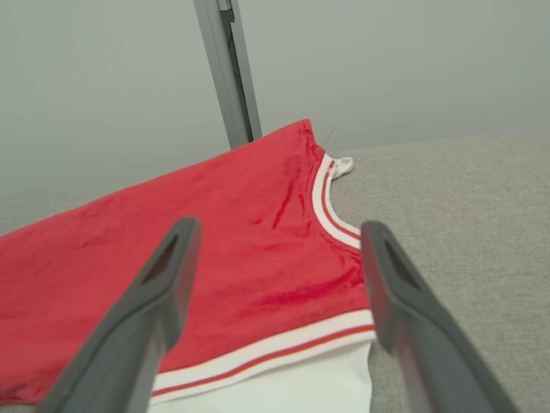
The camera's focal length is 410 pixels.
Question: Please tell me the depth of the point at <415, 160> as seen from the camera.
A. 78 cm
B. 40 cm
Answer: B

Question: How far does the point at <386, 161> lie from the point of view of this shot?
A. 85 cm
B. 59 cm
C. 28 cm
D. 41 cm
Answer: D

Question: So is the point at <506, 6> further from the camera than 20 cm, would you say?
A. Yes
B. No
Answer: A

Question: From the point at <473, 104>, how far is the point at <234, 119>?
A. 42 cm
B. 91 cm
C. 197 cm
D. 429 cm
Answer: A

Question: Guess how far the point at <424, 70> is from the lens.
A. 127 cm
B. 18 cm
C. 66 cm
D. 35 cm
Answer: C

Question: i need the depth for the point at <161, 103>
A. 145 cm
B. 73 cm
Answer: B

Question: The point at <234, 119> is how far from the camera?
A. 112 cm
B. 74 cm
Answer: B

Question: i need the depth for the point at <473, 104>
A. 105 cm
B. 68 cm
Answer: B

